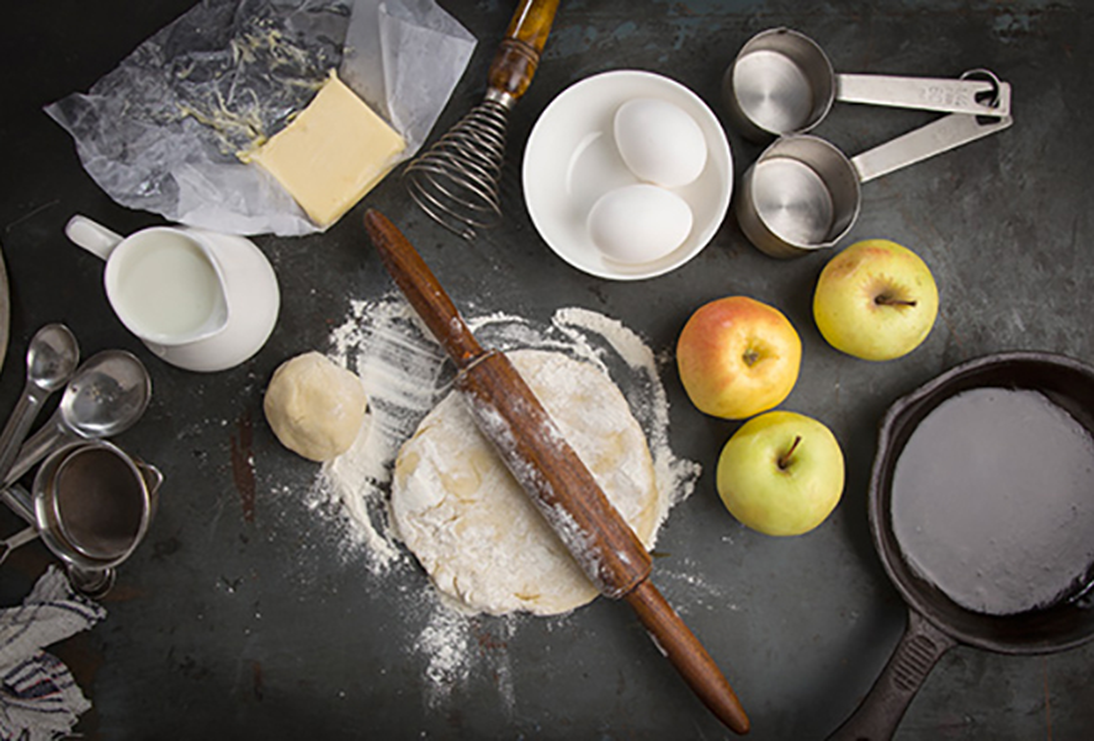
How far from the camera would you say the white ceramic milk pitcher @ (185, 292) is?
48.4 centimeters
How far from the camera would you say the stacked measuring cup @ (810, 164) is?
54.4 centimeters
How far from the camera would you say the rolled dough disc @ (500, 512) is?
51.3 centimeters
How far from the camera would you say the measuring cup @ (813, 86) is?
55.0 centimeters
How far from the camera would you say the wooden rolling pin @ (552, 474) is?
48.6 centimeters
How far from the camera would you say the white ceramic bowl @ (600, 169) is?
52.9 centimeters
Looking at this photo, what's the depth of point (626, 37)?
55.5 centimeters
